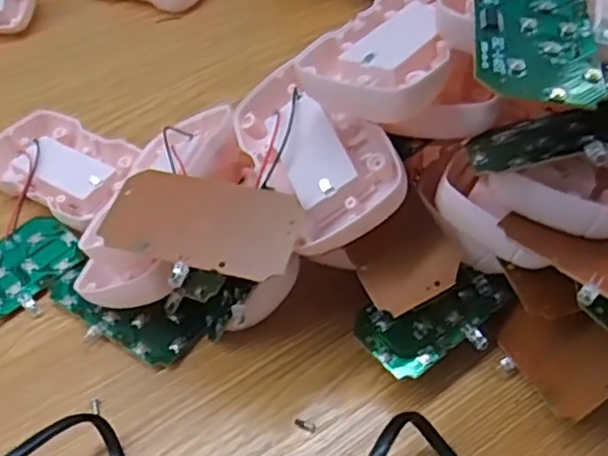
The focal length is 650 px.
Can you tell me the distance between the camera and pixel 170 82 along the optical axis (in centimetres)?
40.7

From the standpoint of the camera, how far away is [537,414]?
262mm

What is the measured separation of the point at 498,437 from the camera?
0.845 ft

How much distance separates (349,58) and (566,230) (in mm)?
100

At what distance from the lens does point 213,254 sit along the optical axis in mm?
234

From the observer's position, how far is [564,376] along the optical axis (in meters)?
0.249

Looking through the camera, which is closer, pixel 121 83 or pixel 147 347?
pixel 147 347

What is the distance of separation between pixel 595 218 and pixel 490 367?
8.4 cm

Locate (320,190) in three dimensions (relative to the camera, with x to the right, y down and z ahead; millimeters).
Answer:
(6, -15, 250)

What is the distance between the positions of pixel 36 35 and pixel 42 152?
0.484 ft

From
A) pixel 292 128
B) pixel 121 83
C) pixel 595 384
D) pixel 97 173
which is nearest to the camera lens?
pixel 595 384

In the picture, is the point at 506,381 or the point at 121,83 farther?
the point at 121,83

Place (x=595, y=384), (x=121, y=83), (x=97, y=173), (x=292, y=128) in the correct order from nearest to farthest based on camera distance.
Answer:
(x=595, y=384) → (x=292, y=128) → (x=97, y=173) → (x=121, y=83)

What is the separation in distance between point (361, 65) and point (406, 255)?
0.077 metres

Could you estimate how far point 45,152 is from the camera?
0.345m

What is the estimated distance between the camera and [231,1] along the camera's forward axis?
465 millimetres

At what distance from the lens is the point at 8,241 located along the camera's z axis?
0.318 metres

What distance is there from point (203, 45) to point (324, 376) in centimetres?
25.2

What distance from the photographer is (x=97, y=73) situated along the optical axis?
0.416m

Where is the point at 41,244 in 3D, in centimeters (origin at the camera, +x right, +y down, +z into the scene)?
(-12.8, 0.8, 31.8)

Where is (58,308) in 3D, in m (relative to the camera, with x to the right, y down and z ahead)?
(-0.112, 0.037, 0.297)

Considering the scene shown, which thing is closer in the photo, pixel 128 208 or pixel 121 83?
pixel 128 208

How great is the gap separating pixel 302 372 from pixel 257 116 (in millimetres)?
114
